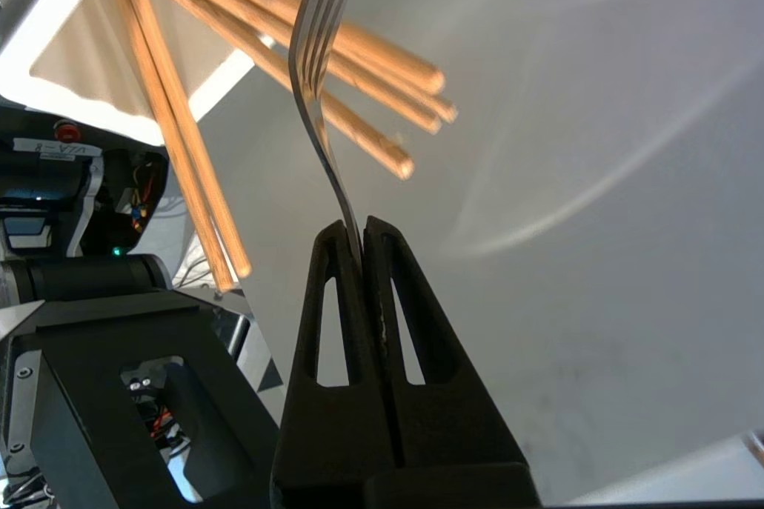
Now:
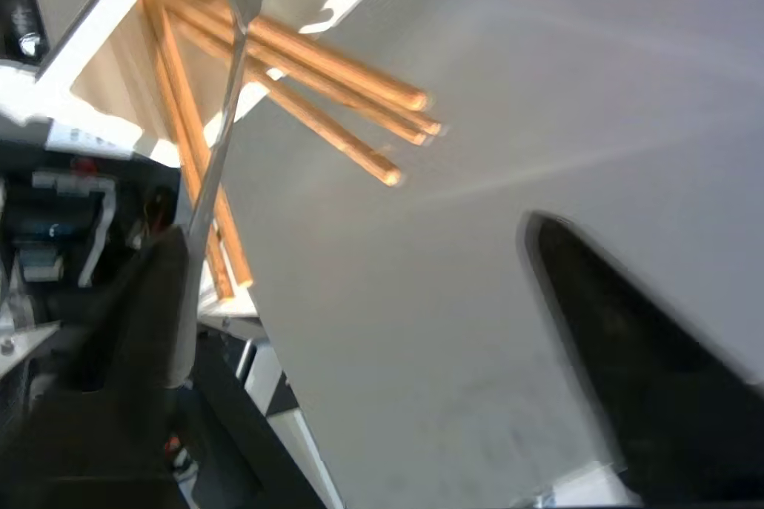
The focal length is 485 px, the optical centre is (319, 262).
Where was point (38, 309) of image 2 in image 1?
[22, 282]
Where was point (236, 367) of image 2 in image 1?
[228, 342]
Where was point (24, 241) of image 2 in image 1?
[9, 207]
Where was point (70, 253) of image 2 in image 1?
[58, 222]
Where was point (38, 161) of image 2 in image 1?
[18, 126]
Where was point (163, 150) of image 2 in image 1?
[142, 128]
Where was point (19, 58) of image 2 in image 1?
out of view
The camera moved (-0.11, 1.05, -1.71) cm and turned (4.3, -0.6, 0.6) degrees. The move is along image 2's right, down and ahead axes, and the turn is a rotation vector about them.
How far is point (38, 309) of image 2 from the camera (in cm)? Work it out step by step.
In image 1: (22, 282)
Lens distortion: small
With the camera's turn undone = (22, 282) rotated by (-4.3, 0.6, -0.6) degrees = (28, 321)
Shift in y = 321 - 309 = 12 px
Pixels from centre = 321 - 262 = 59 px
Depth = (focal length * move down - pixels from centre * move ahead) / shift = (485 * 1.05 - 59 * (-1.71)) / 12 = (509.25 - (-100.89)) / 12 = 610.14 / 12 = 50.8 cm
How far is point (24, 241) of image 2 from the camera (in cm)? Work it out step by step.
In image 1: (9, 207)
Lens distortion: small
With the camera's turn undone = (9, 207) rotated by (-4.3, 0.6, -0.6) degrees = (17, 247)
Shift in x = 17 - 24 = -7 px, too small to triangulate
Estimated depth ≈ 76.0 cm
